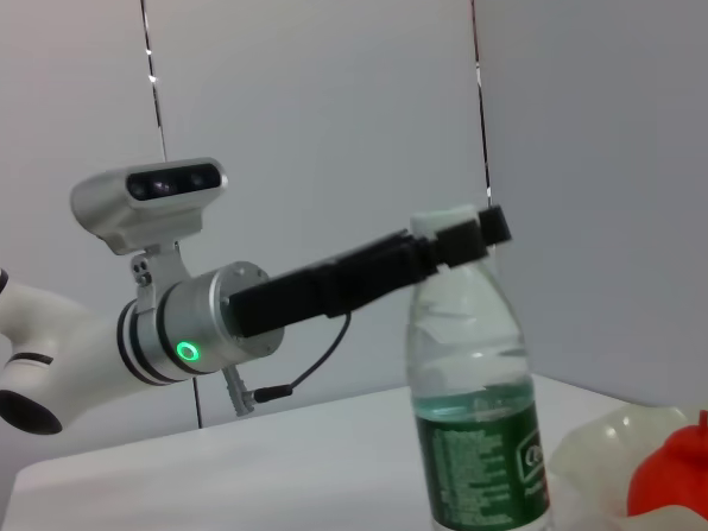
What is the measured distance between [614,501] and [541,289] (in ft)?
1.347

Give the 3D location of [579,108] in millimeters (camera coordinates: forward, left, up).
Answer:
(738, -230, 160)

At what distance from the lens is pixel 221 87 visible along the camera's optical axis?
802 millimetres

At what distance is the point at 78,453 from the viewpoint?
78.2 cm

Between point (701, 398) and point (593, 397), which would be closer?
point (701, 398)

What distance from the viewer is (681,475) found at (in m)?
0.424

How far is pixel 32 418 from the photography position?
0.451 m

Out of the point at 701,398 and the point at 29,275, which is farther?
the point at 29,275

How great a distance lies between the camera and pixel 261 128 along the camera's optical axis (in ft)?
2.691

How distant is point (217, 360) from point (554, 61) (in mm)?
543

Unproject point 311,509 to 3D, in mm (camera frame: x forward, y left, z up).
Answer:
(560, 33, -189)

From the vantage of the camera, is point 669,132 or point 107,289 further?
point 107,289

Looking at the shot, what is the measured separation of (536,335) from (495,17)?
1.252ft

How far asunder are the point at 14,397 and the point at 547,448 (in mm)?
431

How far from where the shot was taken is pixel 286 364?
2.804ft

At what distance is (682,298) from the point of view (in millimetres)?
653

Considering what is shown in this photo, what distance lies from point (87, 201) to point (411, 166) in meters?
0.547

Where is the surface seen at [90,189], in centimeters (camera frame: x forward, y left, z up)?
(38.5, 13.9, 4.0)

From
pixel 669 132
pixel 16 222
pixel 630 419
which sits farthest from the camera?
pixel 16 222

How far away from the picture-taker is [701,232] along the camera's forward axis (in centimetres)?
62.1

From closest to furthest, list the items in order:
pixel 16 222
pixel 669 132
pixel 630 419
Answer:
pixel 630 419
pixel 669 132
pixel 16 222

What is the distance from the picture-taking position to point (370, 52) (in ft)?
2.791

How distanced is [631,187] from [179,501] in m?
0.499
